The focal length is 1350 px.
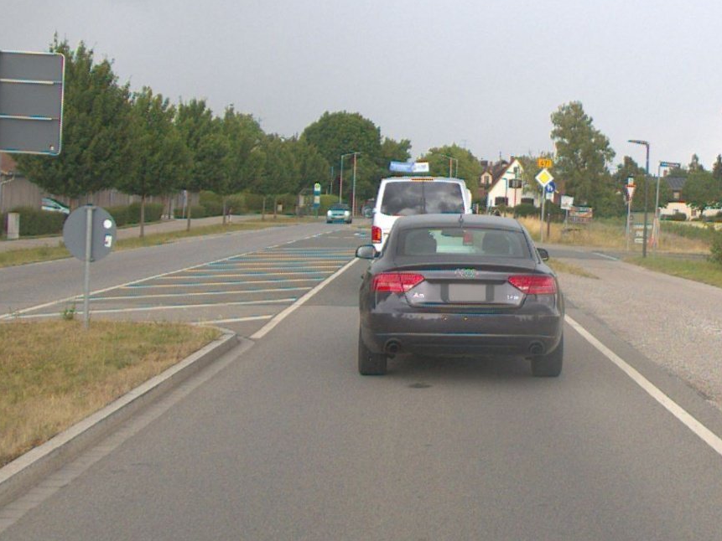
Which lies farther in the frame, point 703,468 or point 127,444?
point 127,444

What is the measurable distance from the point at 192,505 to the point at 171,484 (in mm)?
363

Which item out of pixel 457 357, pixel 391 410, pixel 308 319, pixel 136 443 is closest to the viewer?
pixel 136 443

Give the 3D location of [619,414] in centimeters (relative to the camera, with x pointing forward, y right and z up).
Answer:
(980, 188, -100)

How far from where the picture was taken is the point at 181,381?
11.4m

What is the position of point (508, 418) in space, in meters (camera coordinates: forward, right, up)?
(9.59, 1.05, -0.99)

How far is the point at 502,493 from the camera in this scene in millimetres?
7163

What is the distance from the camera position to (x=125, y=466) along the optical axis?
798 centimetres

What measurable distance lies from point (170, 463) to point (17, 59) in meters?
34.1

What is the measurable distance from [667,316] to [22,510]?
14.8m

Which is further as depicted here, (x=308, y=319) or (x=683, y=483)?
(x=308, y=319)

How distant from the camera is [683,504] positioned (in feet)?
22.6

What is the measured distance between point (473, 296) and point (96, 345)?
4.34 meters

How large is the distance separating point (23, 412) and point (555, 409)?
3.78m

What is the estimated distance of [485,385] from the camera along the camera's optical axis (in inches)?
445

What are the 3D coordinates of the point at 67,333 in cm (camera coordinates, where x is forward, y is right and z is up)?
(1490, -314, -63)

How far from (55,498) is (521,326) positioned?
4894mm

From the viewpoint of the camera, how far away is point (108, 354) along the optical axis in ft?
41.7

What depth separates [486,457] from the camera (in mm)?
8136

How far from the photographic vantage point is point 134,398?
32.7 feet

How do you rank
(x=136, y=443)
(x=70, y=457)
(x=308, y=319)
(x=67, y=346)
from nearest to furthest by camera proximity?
(x=70, y=457)
(x=136, y=443)
(x=67, y=346)
(x=308, y=319)

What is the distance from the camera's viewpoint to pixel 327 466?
7.94 meters

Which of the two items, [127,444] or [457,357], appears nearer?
[127,444]
